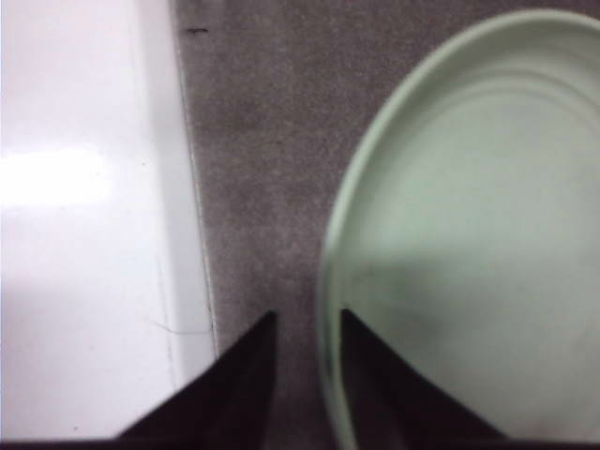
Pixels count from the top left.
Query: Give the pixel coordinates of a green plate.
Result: (469, 187)
